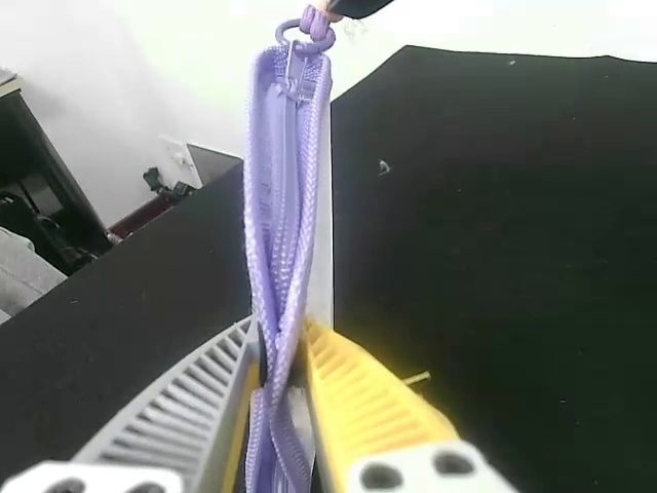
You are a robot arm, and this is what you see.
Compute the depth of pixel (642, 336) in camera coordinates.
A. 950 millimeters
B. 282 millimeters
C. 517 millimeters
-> B
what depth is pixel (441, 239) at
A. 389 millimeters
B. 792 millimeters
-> A
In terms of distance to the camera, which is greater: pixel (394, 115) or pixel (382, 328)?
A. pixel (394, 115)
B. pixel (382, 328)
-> A
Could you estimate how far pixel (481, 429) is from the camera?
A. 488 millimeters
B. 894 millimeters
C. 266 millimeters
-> C
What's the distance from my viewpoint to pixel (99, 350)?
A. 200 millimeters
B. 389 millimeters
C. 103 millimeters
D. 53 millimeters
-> B
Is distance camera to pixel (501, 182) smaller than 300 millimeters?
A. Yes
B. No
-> B
